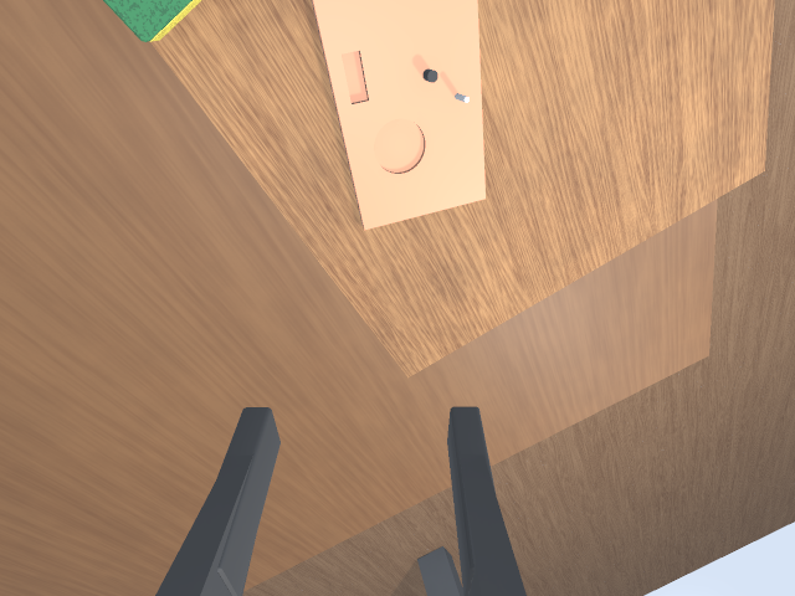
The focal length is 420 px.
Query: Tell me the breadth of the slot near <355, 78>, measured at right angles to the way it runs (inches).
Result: 0.5
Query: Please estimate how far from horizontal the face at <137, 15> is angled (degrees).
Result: 0
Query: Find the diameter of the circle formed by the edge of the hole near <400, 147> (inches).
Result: 1.6
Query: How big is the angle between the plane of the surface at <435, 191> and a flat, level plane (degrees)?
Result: 0
